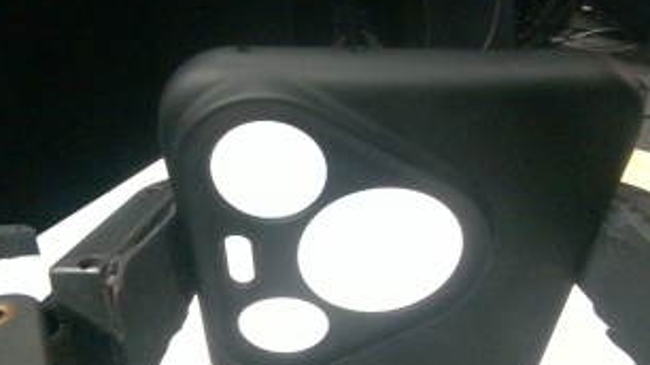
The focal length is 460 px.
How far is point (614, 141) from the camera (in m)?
0.073
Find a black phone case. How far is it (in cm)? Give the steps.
Pixel: (400, 240)
Edge pixels: (190, 237), (589, 243)
Span in pixels = √((589 - 190)² + (243 - 237)²) = 399 px
Real span ≈ 7.0 cm
Distance = focal length · real span / span in pixels = 460 · 7.0 / 399 = 8.1 cm
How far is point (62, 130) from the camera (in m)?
0.942
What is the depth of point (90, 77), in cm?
95.9
